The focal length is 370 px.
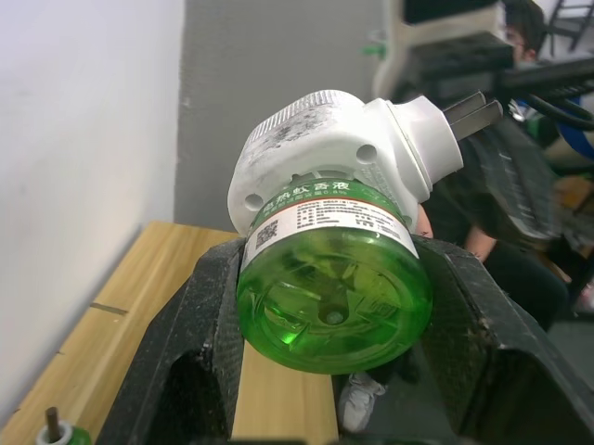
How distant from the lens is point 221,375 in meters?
0.064

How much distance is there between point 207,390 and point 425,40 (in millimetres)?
147

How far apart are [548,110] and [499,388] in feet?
0.420

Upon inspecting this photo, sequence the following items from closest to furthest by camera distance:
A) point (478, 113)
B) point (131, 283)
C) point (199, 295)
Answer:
point (199, 295), point (478, 113), point (131, 283)

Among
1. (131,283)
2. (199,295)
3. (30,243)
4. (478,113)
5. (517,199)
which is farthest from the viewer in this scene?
(131,283)

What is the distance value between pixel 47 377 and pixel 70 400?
0.038 metres

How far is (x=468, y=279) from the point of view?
7.0 centimetres

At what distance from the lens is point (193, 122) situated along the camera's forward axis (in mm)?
733

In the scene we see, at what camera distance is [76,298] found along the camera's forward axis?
1.362ft

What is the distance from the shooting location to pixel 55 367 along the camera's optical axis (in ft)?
1.168

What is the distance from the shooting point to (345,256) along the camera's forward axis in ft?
0.239

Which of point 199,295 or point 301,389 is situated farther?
point 301,389

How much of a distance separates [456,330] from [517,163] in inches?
2.39

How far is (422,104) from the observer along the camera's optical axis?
0.118 m

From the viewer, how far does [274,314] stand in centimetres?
8.1

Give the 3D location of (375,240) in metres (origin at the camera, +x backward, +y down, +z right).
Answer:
(-0.071, 0.004, 0.016)

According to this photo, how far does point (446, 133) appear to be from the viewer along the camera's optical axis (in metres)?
0.109

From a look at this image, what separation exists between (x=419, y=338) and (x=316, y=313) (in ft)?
0.090

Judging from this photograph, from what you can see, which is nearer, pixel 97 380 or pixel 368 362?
pixel 368 362

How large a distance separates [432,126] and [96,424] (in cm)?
35.9

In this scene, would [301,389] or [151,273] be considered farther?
[151,273]

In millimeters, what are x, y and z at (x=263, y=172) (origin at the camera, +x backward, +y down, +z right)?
(-101, -13, -8)

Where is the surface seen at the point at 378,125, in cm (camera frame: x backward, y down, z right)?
(-10.6, -2.7, 2.5)
